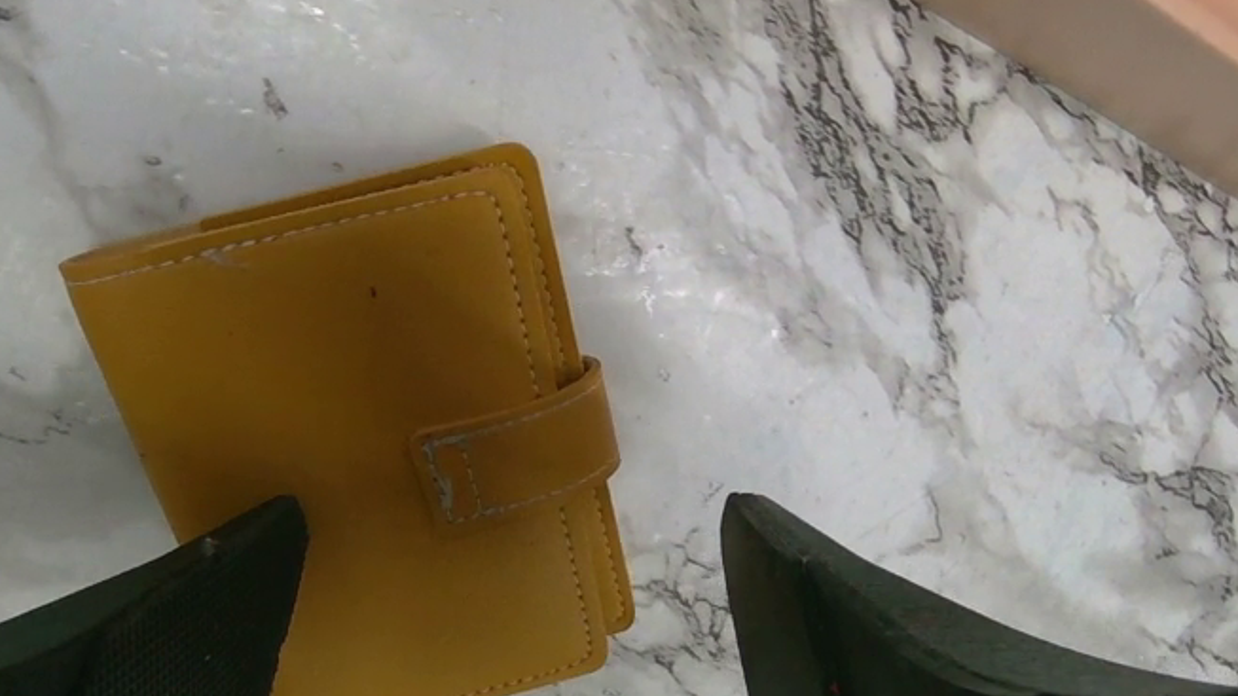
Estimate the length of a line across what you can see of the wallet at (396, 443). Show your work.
Real size ≈ 7.9 cm
Edge pixels: (165, 514), (604, 380)
Size in pixels = sqrt((604 - 165)^2 + (514 - 380)^2) = 459 px
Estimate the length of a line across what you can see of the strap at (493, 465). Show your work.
Real size ≈ 3.5 cm
Edge pixels: (427, 496), (608, 414)
Size in pixels = sqrt((608 - 427)^2 + (496 - 414)^2) = 199 px
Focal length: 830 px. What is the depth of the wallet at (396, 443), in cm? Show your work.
Depth = focal length * real size / size in pixels = 830 * 7.9 / 459 = 14.3 cm
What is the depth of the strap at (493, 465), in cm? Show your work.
Depth = focal length * real size / size in pixels = 830 * 3.5 / 199 = 14.6 cm
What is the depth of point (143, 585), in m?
0.098
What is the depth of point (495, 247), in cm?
13.4
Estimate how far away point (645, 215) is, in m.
0.161
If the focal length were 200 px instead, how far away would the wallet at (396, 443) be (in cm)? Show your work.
Depth = focal length * real size / size in pixels = 200 * 7.9 / 459 = 3.4 cm
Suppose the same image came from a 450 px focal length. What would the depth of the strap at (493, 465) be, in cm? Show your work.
Depth = focal length * real size / size in pixels = 450 * 3.5 / 199 = 7.9 cm
